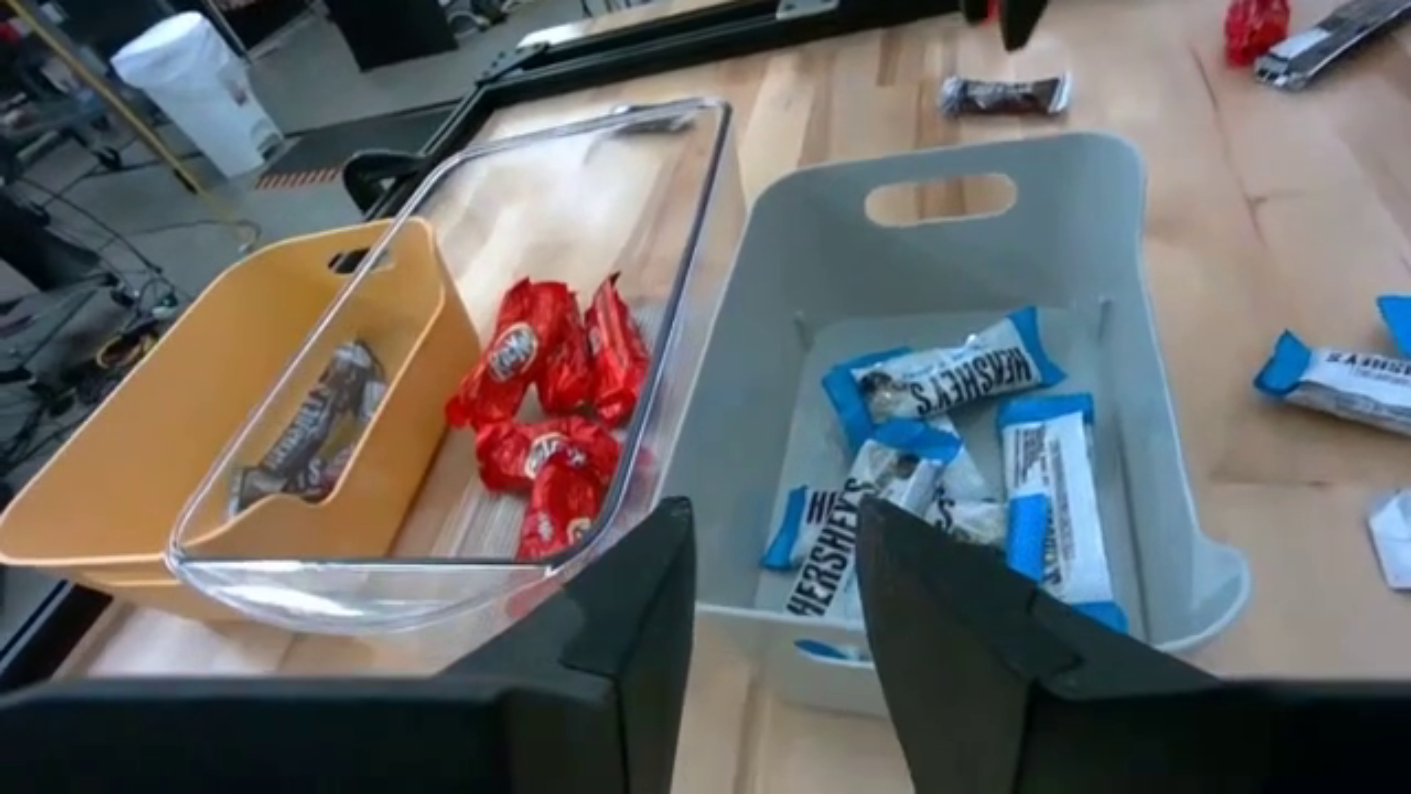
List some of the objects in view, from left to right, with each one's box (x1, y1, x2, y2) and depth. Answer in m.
- orange plastic bin: [0, 221, 478, 620]; 0.323 m
- white trash can: [112, 11, 280, 176]; 3.200 m
- clear plastic bin: [168, 99, 745, 633]; 0.328 m
- red wrapped candy: [445, 280, 573, 428]; 0.354 m
- red wrapped candy: [476, 417, 622, 492]; 0.319 m
- red wrapped candy: [516, 448, 606, 562]; 0.293 m
- red wrapped candy: [536, 293, 593, 415]; 0.337 m
- red wrapped candy: [586, 276, 648, 426]; 0.340 m
- gray plastic bin: [661, 135, 1252, 715]; 0.320 m
- blue white candy bar: [785, 421, 959, 620]; 0.242 m
- blue white candy bar: [822, 307, 1065, 448]; 0.274 m
- brown candy bar: [939, 75, 1071, 115]; 0.434 m
- blue white candy bar: [997, 393, 1127, 631]; 0.225 m
- blue white candy bar: [1254, 331, 1411, 434]; 0.227 m

